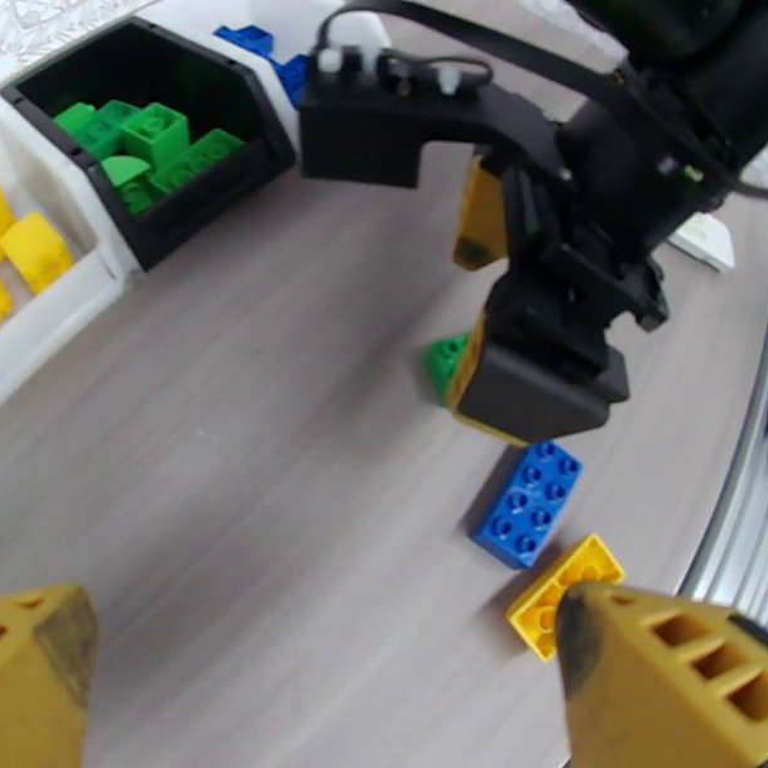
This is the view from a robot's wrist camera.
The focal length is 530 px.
1. Which side should I shove the green brick seen at (156, 134) from, left or right, so it slides out of the frame across the closer side edge?
A. right
B. left
A
2. Looking at a see-through print of this image from the printed side, is the blue lego seen at (513, 532) to the right or left of the green brick seen at (156, 134)?
A. right
B. left
A
3. If the blue brick seen at (253, 38) is dragged toward the blue lego seen at (513, 532), which side of the blue brick seen at (253, 38) trails, right or left?
A. right
B. left
B
4. If you read the photo like a line of Hebrew text, does the blue brick seen at (253, 38) come before or after the middle?
A. before
B. after
B
5. With +z pointing forward from the camera, does the blue lego seen at (513, 532) have the greater z coordinate compared with the blue brick seen at (253, 38)?
A. no
B. yes
A
